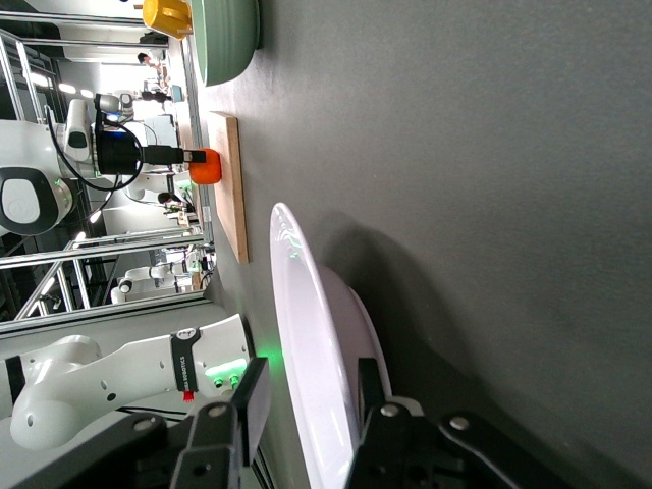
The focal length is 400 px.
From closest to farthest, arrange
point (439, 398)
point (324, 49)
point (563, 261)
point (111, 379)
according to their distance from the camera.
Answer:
1. point (563, 261)
2. point (439, 398)
3. point (324, 49)
4. point (111, 379)

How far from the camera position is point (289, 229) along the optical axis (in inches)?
9.64

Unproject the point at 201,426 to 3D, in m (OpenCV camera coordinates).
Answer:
(-0.036, 0.051, 0.110)

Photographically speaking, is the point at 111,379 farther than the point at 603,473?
Yes

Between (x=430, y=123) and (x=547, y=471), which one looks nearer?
(x=547, y=471)

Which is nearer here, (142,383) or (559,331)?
(559,331)

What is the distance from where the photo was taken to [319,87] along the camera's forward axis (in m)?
0.267

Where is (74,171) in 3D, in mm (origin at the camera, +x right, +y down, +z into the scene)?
(-364, -107, 561)

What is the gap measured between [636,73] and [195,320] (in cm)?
136.2

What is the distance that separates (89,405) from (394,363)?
66.0 cm

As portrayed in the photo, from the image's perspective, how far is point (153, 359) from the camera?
729mm

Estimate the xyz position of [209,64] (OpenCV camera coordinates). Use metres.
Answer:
(-0.114, -0.173, 0.374)

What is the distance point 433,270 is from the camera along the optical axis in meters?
0.168

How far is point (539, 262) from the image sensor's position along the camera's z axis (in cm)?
11.7

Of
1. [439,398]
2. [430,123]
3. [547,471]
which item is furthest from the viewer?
[439,398]

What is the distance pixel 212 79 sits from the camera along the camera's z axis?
39.5 cm

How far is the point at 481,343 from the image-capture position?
145 millimetres

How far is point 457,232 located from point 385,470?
9.2cm

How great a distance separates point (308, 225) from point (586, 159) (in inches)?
9.65

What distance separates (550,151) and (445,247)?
0.192 feet

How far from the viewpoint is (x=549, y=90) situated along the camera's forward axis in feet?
0.348

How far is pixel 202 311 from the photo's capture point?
4.502 feet

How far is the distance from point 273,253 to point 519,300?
193 millimetres
